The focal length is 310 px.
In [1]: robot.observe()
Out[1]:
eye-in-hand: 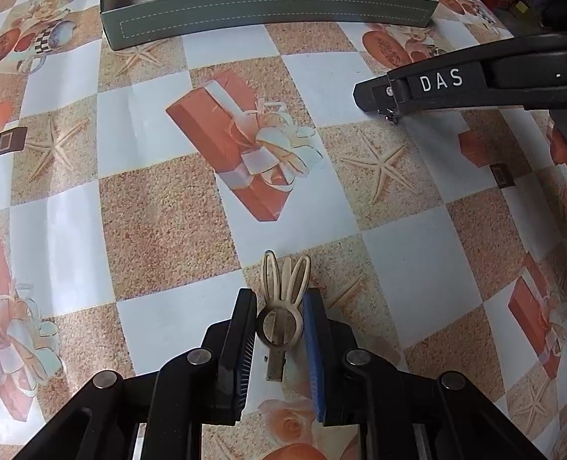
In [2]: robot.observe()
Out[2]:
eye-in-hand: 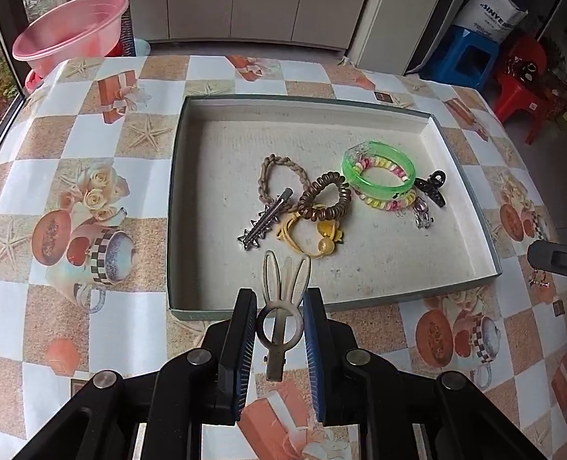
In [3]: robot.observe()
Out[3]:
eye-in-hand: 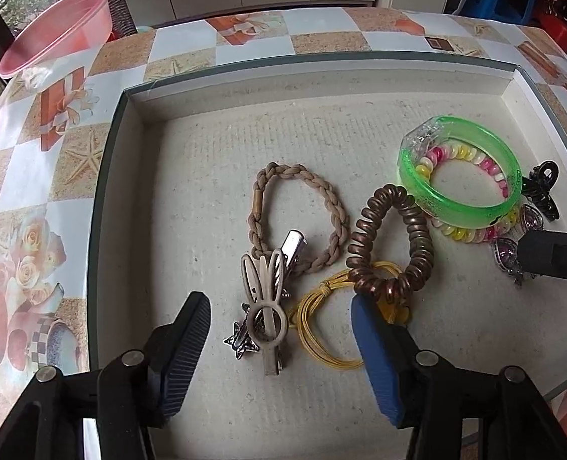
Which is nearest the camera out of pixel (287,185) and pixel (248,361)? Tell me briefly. Should be pixel (248,361).
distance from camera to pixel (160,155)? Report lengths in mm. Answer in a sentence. I'd say 178 mm.
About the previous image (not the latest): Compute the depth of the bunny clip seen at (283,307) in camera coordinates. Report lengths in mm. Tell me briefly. Roughly 129 mm.
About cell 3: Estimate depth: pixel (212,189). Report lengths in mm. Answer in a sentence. It's about 167 mm away.
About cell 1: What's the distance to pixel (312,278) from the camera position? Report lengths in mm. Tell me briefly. 146 mm.
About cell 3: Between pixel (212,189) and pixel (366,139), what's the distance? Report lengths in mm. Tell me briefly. Around 94 mm, point to point.
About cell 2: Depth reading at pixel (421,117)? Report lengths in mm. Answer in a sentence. That's 331 mm.
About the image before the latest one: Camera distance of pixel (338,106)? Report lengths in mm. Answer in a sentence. It's about 311 mm away.
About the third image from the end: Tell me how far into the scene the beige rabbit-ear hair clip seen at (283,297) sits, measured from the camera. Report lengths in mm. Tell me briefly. Close to 133 mm.
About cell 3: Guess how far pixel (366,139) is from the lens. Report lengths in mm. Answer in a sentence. I'd estimate 175 mm.
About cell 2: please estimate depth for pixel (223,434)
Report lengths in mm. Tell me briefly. Approximately 181 mm.
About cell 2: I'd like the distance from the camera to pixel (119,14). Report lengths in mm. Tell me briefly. About 603 mm from the camera.
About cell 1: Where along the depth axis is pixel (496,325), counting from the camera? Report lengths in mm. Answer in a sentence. The camera is 154 mm from pixel (496,325).
